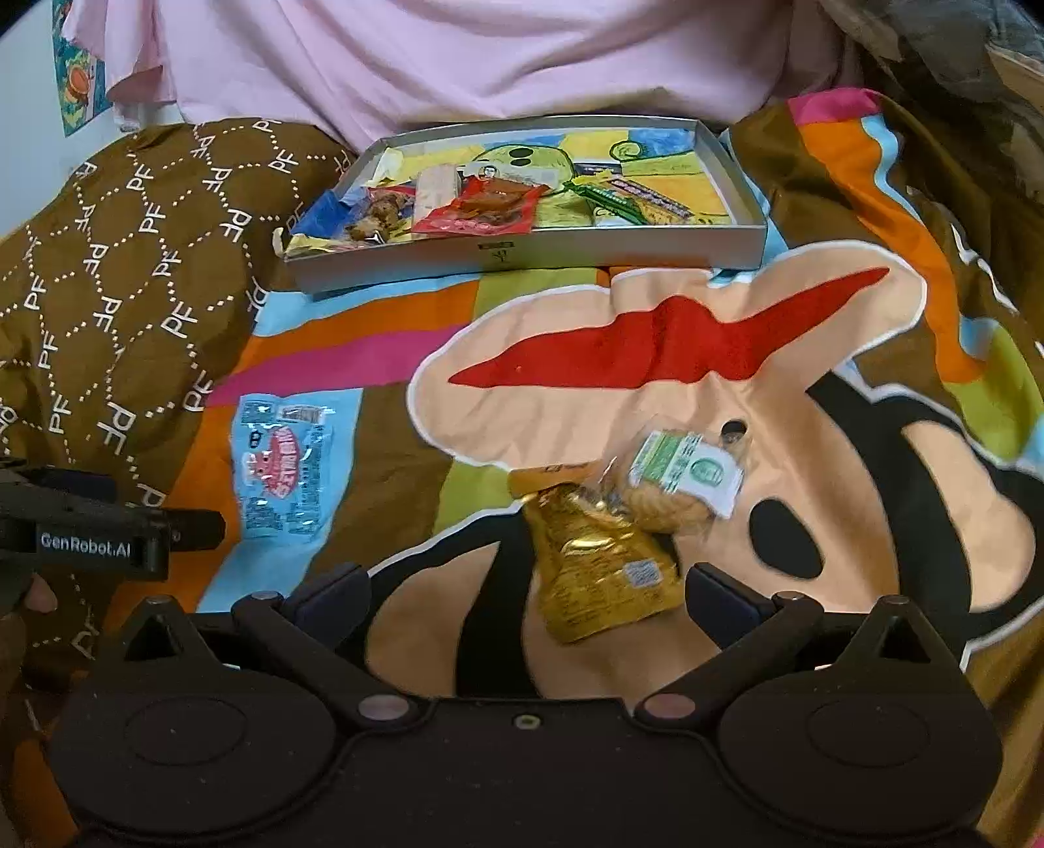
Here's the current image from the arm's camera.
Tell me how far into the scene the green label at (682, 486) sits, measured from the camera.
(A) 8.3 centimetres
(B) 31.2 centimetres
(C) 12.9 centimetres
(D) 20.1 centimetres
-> D
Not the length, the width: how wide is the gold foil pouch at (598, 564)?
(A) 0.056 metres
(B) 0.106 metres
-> A
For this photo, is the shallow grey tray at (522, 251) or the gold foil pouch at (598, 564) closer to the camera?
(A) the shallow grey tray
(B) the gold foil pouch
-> B
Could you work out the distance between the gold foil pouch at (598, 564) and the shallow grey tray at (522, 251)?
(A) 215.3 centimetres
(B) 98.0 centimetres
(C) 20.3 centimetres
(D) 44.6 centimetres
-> C
